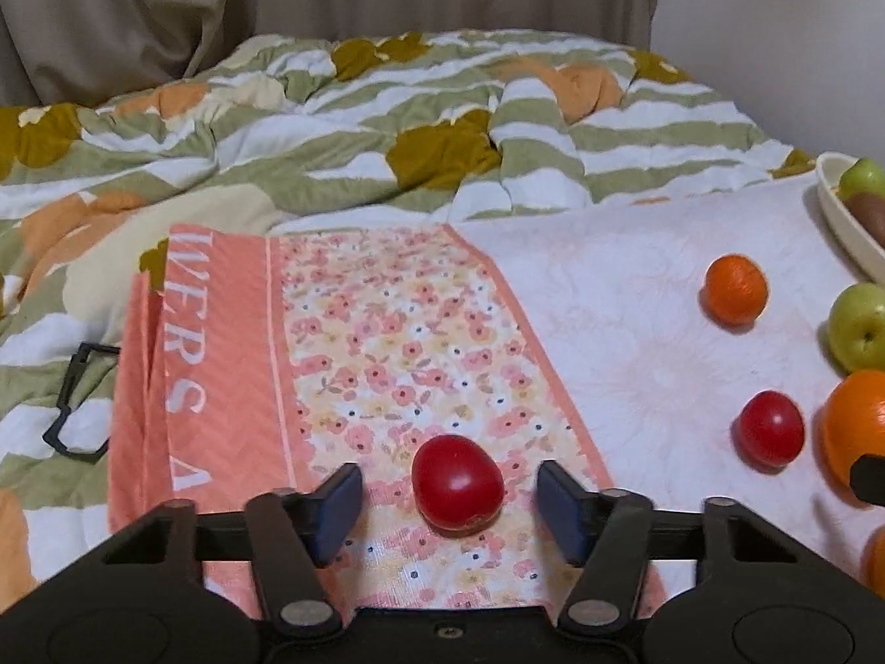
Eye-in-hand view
the red fruit @ 459,484 physical width (centimetres) = 3.1
front-most of the red fruit @ 459,484, the cloth @ 379,357 = red fruit
3D dist the striped quilt @ 319,123 to the cloth @ 379,357 (centimetres) = 58.4
